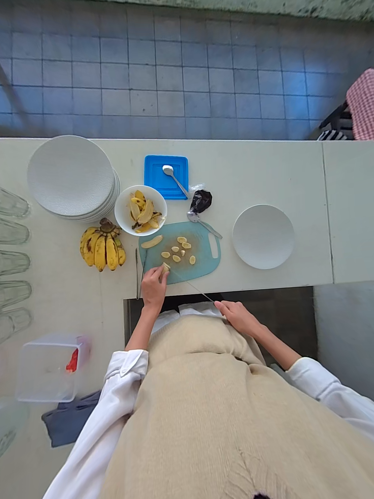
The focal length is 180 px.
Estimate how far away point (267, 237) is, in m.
0.57
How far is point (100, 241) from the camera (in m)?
0.48
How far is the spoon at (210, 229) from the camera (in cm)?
58.1
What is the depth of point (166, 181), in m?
0.57
